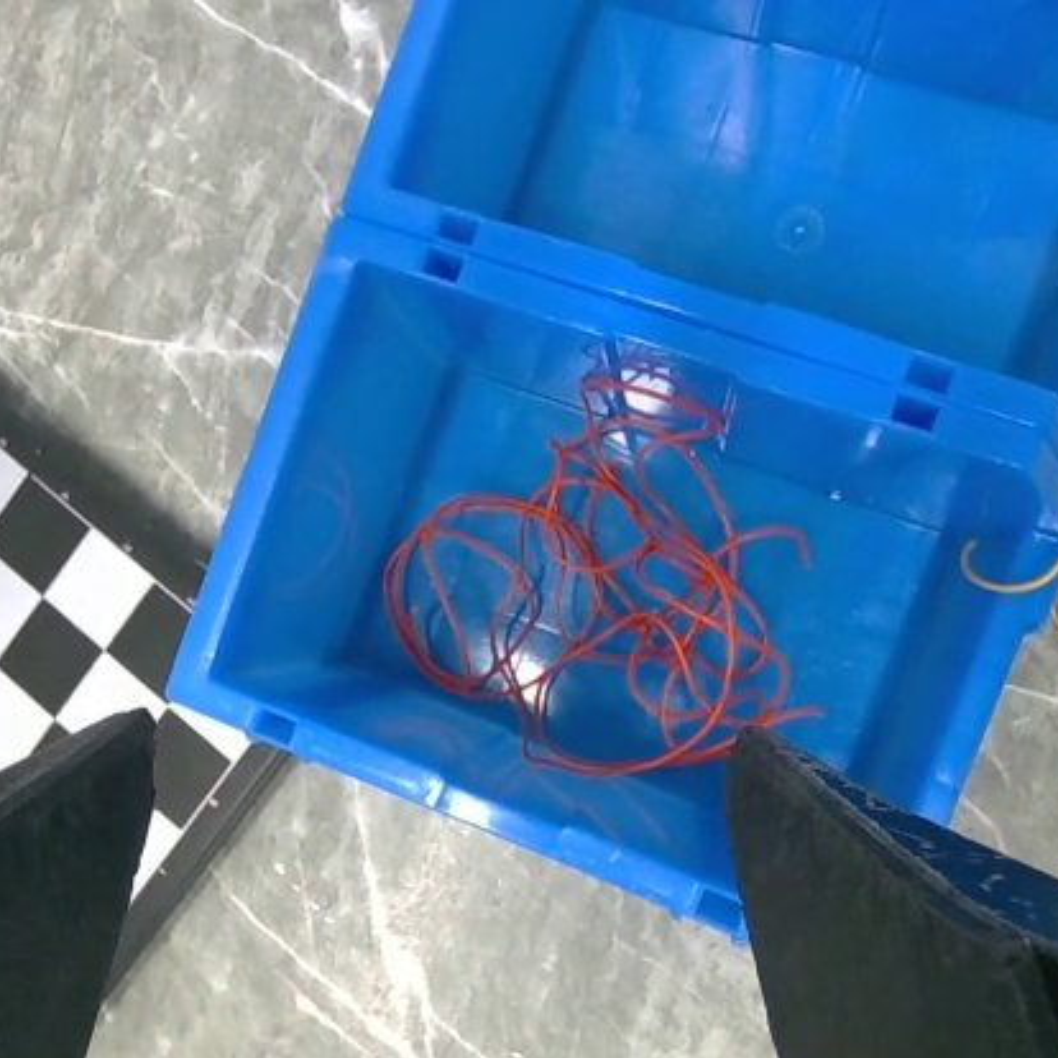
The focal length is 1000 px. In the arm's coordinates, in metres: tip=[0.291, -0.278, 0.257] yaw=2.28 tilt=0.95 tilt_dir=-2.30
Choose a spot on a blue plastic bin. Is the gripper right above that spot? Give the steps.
Blue plastic bin: pixel (959, 180)
Going straight down, the gripper lands at: (583, 700)
Error right in the image ≈ 0.137 m
Error up in the image ≈ 0.191 m
Image right, in the arm's axes = (cos(yaw), sin(yaw)) = (cos(2.28), sin(2.28)) = (-0.651, 0.759)
Image up, in the arm's axes = (-sin(yaw), cos(yaw)) = (-0.759, -0.651)
Move = error right * image right + error up * image up = 0.137 * (-0.651, 0.759) + 0.191 * (-0.759, -0.651) = (-0.234, -0.020) m
Goal = tip + move = (0.291, -0.278) + (-0.234, -0.020) = (0.057, -0.298) m
Length of the move = sqrt((-0.234)^2 + (-0.020)^2) = 0.235 m
Lined up (within 0.02 m)? 0.235 >= 0.02, so no
